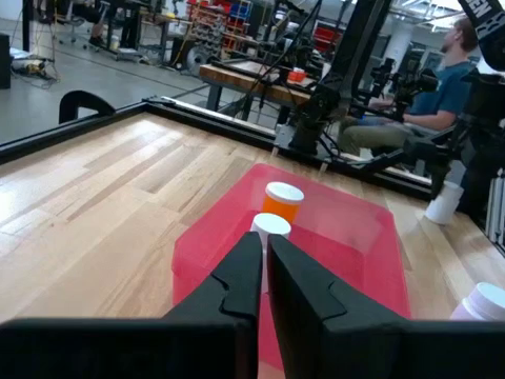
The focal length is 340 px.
[request] Still short of the white bottle seen at (489,304) after the jaws advance 10 inches straight ahead? Reply YES or NO.
[reply] NO
[request] How far is the white cap seen at (283,193) laterally from where the fingertips are?
[reply] right: 1.7 inches
[request] What two moves in the plane at right angles to the fingers would put the TCP in line with the white bottle seen at (489,304)?
[reply] right: 8.4 inches, down: 5.4 inches
[request] How much more forward travel do the fingers need to be level with the white cap seen at (283,193)?
[reply] about 10.7 inches
